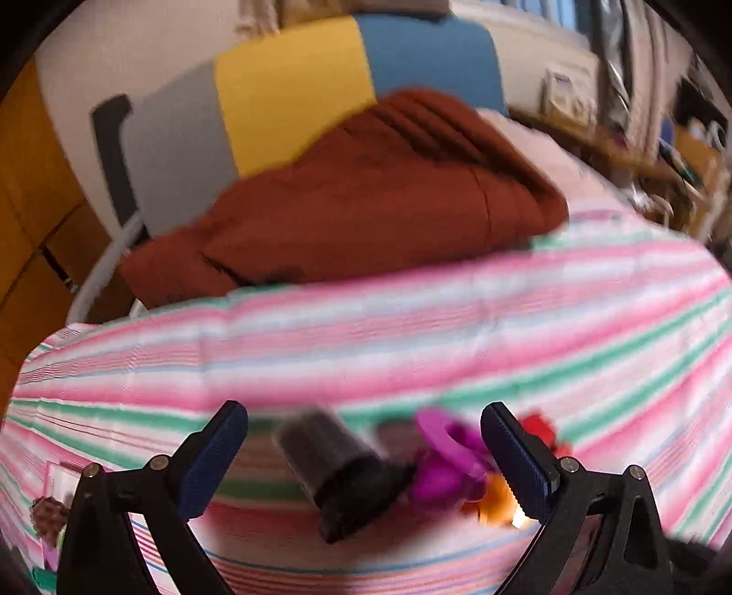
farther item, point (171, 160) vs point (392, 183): Point (171, 160).
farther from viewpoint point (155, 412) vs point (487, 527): Point (155, 412).
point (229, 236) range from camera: 25.9 cm.
